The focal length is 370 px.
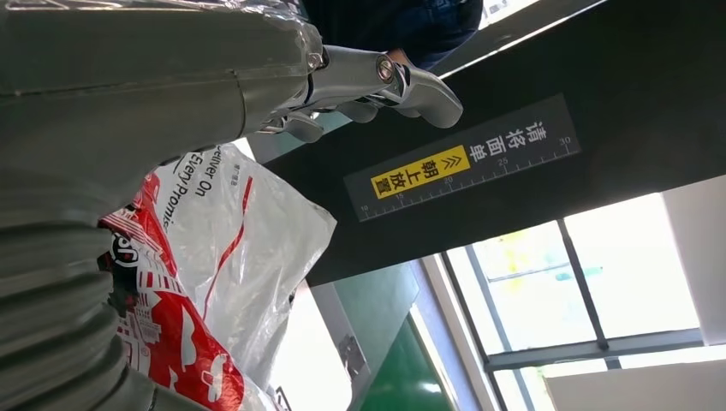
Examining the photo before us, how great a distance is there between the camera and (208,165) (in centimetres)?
20.0

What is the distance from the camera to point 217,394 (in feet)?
0.458

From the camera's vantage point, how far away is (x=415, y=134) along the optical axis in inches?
11.65

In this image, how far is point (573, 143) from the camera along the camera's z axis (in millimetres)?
256

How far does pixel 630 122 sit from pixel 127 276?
0.294m

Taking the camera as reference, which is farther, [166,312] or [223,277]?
[223,277]

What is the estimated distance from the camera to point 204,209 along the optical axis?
19.1cm

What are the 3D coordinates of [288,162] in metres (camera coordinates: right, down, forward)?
(-0.070, -0.038, 0.345)

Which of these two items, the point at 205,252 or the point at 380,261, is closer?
the point at 205,252

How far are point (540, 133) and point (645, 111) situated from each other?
6.2cm

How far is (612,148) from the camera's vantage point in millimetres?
248

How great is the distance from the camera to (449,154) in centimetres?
29.0

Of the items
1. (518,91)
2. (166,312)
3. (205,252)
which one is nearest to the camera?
(166,312)

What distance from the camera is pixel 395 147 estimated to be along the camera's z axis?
0.305 metres

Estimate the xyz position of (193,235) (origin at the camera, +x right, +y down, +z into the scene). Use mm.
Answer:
(-85, 17, 184)

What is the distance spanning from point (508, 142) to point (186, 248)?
0.225 m

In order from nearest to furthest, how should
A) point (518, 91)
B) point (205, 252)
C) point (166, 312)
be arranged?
1. point (166, 312)
2. point (205, 252)
3. point (518, 91)

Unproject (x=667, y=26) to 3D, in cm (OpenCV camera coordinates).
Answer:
(18.4, -10.7, 22.2)

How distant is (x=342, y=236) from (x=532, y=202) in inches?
6.48

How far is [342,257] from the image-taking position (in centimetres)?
34.9

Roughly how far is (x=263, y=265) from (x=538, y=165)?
0.204 metres
